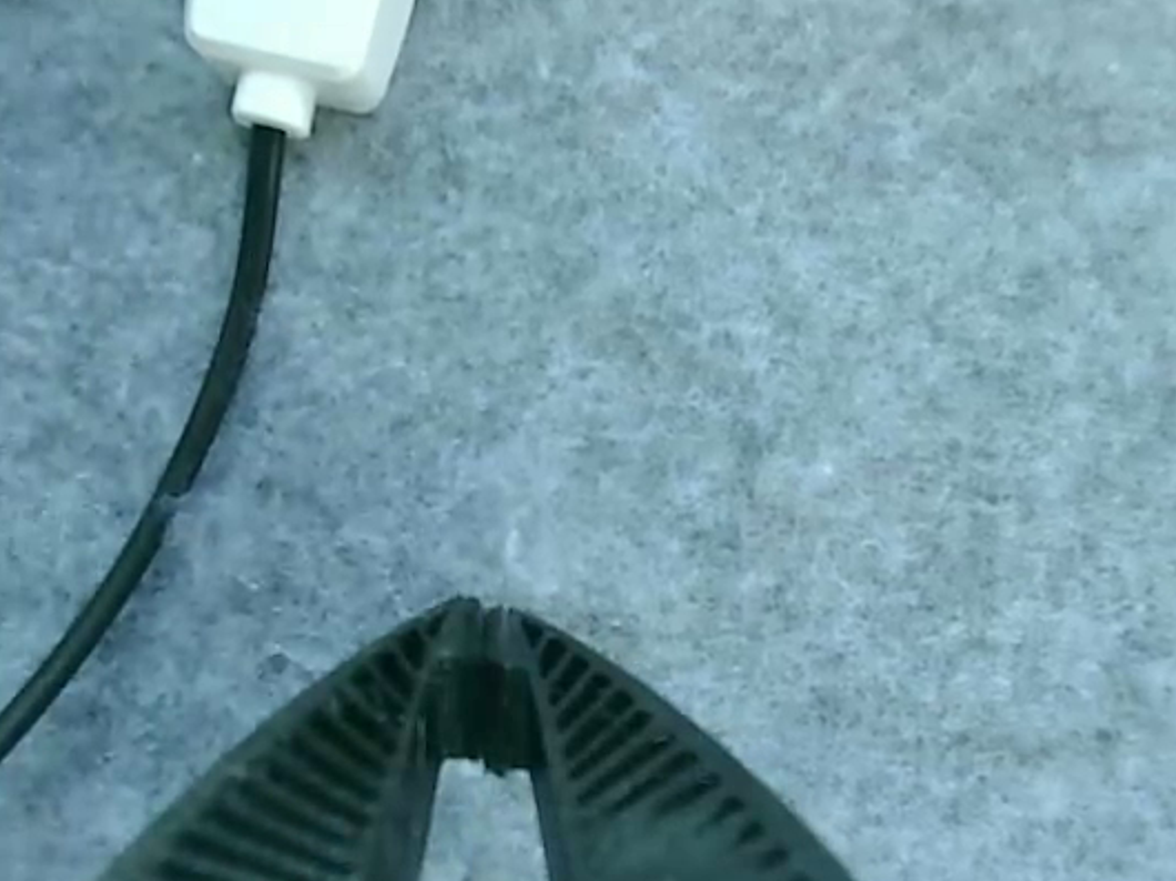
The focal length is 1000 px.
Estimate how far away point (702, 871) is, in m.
0.084
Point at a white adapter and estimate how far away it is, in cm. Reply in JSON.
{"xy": [300, 5], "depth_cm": 14.5}
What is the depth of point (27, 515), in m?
0.151
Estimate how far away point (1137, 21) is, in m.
0.166
